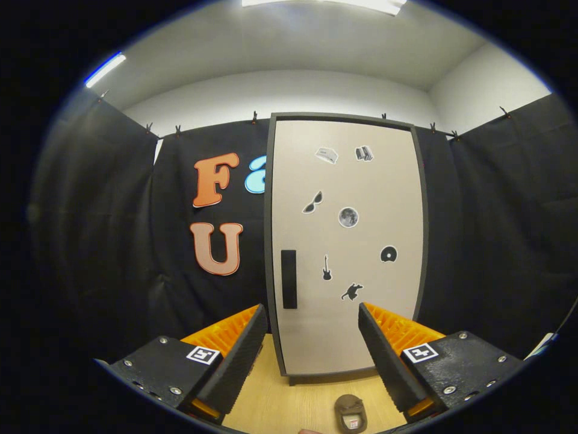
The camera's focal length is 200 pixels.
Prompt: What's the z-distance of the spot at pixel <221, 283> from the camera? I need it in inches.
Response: About 34.4 in.

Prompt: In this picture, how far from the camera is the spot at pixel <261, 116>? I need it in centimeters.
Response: About 118.4 cm.

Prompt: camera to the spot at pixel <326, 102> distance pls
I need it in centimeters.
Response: About 117.4 cm.

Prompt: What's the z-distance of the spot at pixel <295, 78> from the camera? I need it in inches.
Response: About 48.1 in.

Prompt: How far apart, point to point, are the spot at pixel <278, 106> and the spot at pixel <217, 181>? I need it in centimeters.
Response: About 77.5 cm.

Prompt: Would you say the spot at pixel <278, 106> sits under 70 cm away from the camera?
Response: No.

